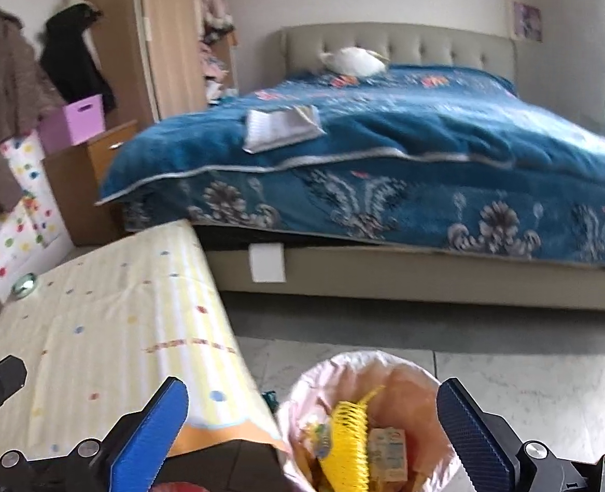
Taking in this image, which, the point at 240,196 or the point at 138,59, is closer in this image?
the point at 240,196

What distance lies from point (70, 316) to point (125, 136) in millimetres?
1371

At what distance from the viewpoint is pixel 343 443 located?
14.16 inches

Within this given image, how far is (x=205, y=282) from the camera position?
0.496 metres

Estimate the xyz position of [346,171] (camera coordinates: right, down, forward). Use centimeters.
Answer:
(8.2, -14.2, 59.2)

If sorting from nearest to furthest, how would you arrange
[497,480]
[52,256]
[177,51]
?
[497,480]
[52,256]
[177,51]

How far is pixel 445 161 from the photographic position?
536 millimetres

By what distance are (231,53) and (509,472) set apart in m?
2.792

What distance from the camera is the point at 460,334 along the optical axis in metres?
0.808

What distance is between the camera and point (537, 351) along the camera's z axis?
0.706m

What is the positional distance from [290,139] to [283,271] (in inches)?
12.61

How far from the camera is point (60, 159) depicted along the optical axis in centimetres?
126.5

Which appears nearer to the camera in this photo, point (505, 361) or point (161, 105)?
point (505, 361)

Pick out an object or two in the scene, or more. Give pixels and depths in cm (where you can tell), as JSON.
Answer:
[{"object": "small carton", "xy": [388, 453], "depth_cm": 44.8}, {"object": "yellow foam net", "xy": [352, 453]}, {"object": "waste bin", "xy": [410, 368], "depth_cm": 44.3}]

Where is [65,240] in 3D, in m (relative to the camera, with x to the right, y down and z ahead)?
(-1.377, -0.090, 1.491)

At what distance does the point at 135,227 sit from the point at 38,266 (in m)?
1.121

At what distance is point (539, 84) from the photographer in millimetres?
1754

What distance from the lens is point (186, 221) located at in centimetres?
71.2
